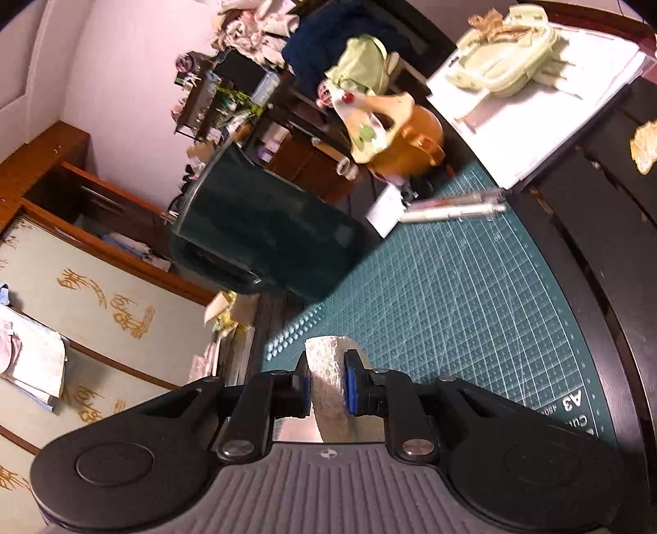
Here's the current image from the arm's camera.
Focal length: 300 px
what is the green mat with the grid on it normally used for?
it protects the table while you cut paper or craft materials on it.
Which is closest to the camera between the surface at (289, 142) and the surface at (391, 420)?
the surface at (391, 420)
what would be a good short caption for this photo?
gripper over a cluttered craft table
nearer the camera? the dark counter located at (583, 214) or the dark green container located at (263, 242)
the dark counter
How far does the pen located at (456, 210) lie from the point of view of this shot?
about 25.9 cm
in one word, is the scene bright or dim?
bright
